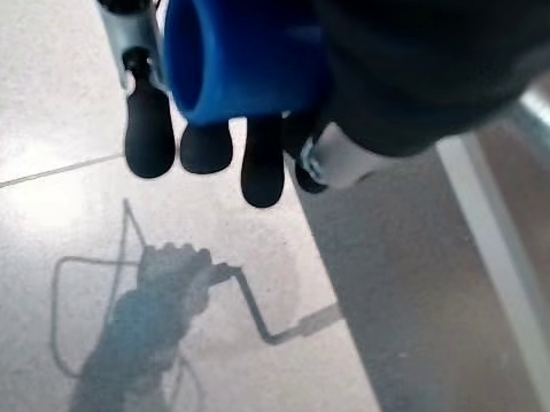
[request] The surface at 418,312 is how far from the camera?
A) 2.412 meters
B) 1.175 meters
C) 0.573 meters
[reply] C
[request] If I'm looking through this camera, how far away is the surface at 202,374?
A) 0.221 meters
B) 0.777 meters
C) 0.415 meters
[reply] C
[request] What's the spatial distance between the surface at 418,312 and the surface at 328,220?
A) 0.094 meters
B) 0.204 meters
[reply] B
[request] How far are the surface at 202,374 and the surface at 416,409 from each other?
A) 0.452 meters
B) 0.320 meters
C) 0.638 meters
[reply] B
